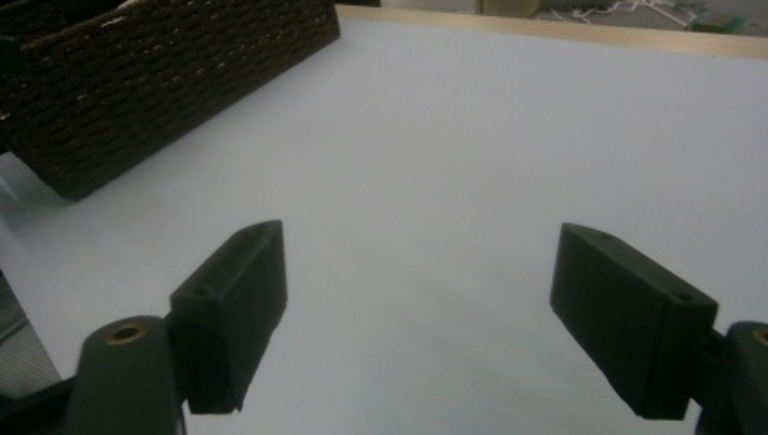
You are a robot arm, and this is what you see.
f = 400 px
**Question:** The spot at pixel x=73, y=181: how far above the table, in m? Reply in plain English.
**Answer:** It's 0.020 meters up.

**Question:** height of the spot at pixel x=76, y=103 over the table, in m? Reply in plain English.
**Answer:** Its height is 0.069 meters.

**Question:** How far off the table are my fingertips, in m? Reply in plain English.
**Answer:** The tips are 0.103 meters up.

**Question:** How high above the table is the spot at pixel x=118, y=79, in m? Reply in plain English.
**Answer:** Its height is 0.070 meters.

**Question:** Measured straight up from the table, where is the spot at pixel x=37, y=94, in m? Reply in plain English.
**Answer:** Its height is 0.087 meters.

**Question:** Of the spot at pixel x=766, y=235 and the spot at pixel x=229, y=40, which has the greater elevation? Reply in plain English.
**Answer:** The spot at pixel x=229, y=40 is higher.

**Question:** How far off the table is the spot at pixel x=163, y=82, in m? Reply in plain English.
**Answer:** It's 0.051 meters up.

